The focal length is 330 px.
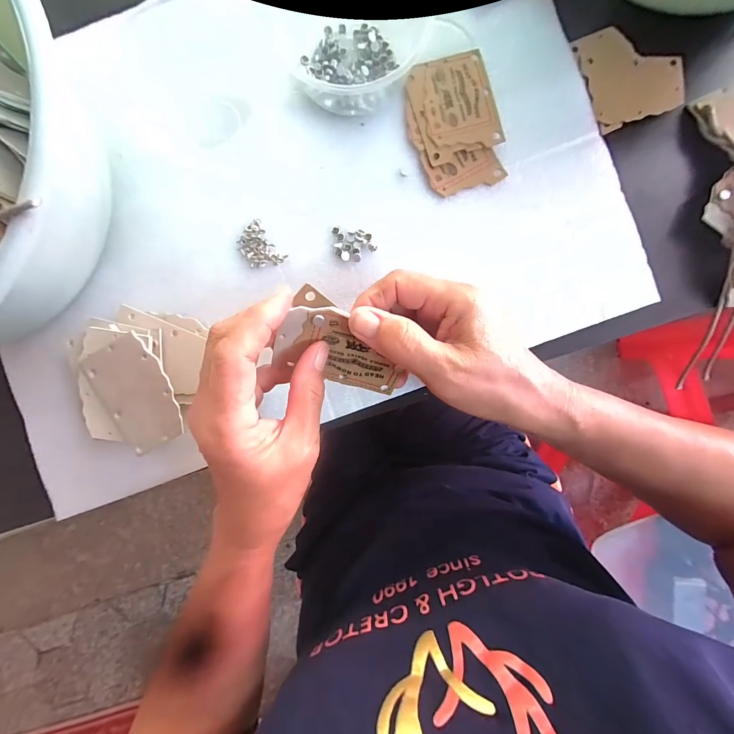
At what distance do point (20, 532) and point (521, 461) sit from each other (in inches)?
58.59

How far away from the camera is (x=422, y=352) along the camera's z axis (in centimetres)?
17.1

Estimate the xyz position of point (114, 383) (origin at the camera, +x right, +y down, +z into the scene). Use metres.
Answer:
(-0.192, 0.012, 0.248)

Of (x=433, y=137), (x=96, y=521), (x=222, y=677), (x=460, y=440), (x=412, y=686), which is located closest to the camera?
(x=412, y=686)

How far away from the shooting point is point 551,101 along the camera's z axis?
0.26 meters

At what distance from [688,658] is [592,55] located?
15.88 inches

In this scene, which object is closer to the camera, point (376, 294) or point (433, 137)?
point (376, 294)

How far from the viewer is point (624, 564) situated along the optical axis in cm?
53.3

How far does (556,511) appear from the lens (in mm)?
349

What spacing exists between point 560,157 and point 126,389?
1.257 feet

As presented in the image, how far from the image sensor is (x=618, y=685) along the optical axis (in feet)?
0.47

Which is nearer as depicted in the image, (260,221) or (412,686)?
(412,686)

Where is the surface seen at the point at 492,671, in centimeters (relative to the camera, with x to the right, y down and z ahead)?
(6.4, 15.5, 16.6)

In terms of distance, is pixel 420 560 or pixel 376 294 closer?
pixel 376 294

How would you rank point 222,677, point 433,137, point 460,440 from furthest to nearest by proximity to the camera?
point 460,440 → point 433,137 → point 222,677

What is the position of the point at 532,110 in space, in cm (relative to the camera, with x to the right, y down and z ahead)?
(13.1, -20.3, 25.7)

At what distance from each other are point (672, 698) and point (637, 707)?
0.01 metres

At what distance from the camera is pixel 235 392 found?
0.16 metres

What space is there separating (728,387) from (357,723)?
1.44m

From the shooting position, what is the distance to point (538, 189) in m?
0.26

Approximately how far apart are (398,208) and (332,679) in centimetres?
31.4

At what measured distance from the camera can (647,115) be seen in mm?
261

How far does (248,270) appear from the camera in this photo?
26.3cm
